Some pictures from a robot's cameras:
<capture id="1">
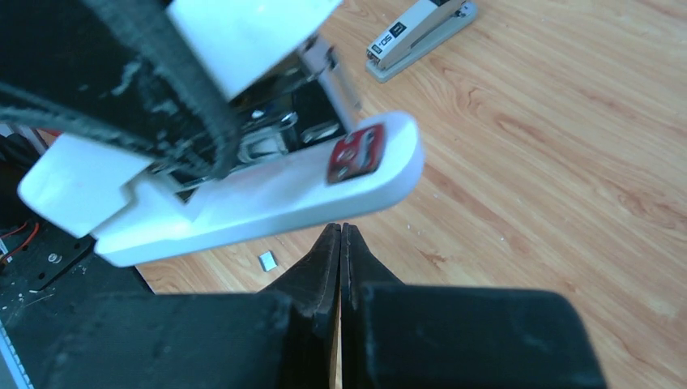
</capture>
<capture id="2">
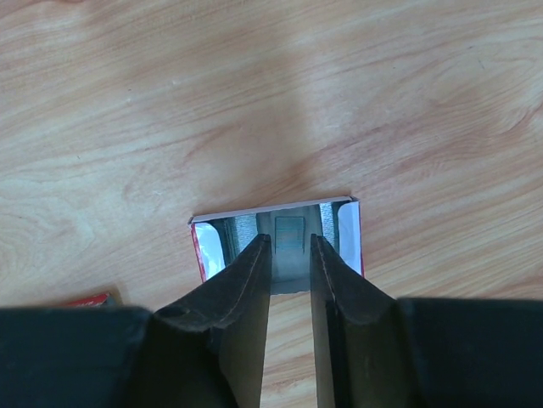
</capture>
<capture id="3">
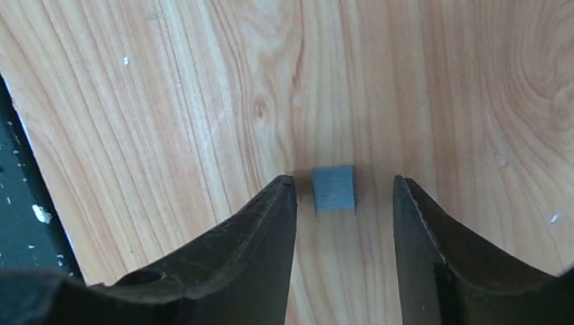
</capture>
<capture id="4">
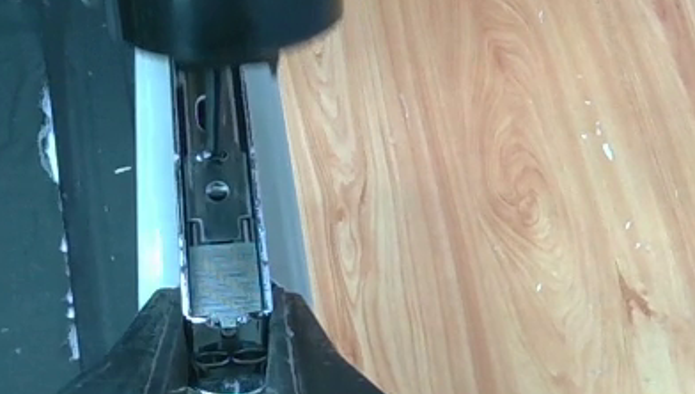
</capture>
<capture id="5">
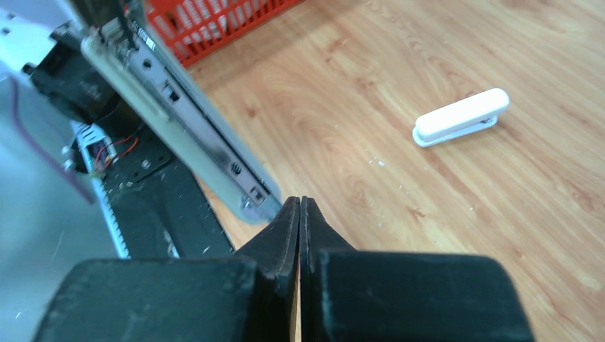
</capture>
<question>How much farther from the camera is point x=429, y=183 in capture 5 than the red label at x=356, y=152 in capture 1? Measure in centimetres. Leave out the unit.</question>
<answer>29.7</answer>
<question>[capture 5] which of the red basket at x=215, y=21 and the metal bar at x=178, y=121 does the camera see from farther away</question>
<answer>red basket</answer>
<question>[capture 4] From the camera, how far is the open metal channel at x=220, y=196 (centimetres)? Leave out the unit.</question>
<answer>12.8</answer>
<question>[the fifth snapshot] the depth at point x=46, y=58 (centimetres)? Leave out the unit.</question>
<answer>32.3</answer>
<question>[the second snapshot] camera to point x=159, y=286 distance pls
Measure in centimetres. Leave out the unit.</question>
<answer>16.8</answer>
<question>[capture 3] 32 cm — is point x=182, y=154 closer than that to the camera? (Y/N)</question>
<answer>Y</answer>
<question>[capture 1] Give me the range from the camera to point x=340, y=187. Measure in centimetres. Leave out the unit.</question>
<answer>7.3</answer>
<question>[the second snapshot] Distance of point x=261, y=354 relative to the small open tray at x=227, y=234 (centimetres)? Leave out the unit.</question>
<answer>4.9</answer>
